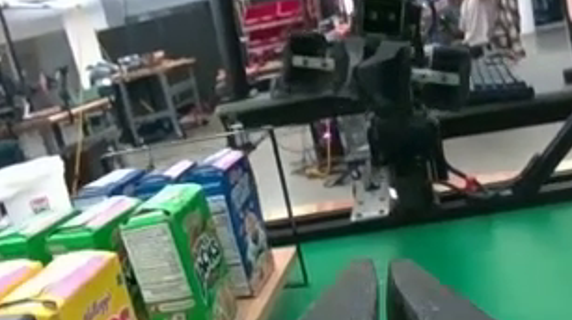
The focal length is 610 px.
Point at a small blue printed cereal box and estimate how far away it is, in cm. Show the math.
Pixel: (222, 173)
Edges: (212, 154), (263, 280)
Size in pixels = √((263 − 212)² + (280 − 154)²) = 136 px
True size ≈ 12.8 cm
Depth = focal length × true size / size in pixels = 610 × 12.8 / 136 = 57.4 cm
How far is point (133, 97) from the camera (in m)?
5.116
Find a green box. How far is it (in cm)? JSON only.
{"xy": [19, 240], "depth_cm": 43.8}
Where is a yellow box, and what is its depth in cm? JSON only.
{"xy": [73, 296], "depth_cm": 30.9}
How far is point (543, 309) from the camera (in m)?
0.516
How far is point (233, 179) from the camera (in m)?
0.544
